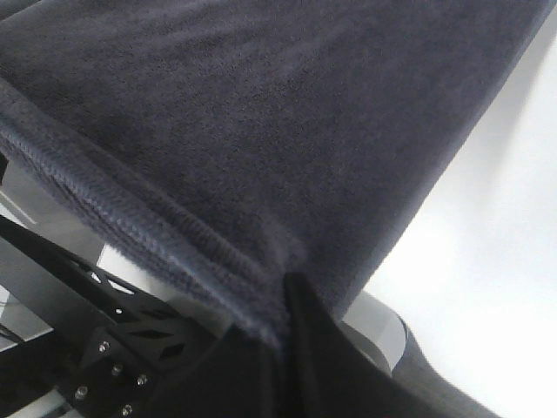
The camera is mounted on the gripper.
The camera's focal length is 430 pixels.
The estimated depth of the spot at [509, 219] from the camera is 31 cm.
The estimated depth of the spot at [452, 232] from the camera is 32 cm.
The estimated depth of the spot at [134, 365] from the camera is 40 cm.
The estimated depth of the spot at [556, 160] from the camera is 29 cm.
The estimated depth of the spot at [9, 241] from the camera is 49 cm.
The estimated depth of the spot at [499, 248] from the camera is 31 cm.
